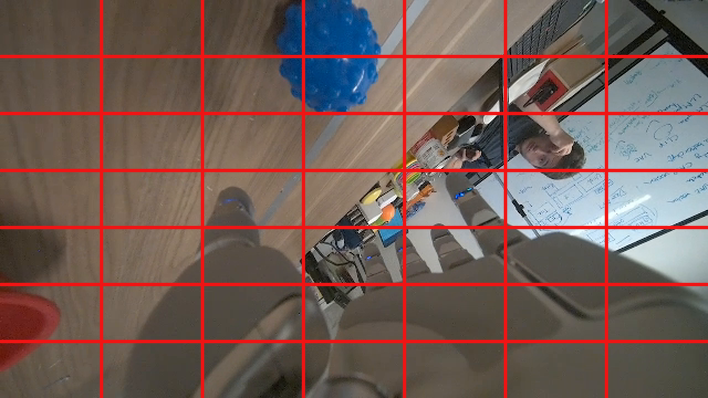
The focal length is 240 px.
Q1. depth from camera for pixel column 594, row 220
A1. About 58.9 in.

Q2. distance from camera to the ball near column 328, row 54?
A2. Looks like 5.1 in.

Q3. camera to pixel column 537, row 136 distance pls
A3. It's 51.4 in away.

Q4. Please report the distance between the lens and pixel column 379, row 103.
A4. It's roughly 11.4 in from the lens.

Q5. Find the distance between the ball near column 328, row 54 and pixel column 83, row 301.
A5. It comes to 13.4 in.

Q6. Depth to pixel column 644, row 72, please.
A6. Roughly 51.1 in from the viewpoint.

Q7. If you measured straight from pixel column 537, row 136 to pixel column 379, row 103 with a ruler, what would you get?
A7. About 55.3 in, straight-line.

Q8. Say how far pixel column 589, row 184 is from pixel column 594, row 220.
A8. My estimate is 8.2 in.

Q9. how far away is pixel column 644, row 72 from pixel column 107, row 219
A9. That's roughly 84.9 in.

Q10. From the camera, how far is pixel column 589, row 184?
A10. Around 58.3 in.

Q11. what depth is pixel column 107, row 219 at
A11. It's about 7.5 in away.

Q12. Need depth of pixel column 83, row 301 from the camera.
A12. Pixel column 83, row 301 sits about 10.1 in away.

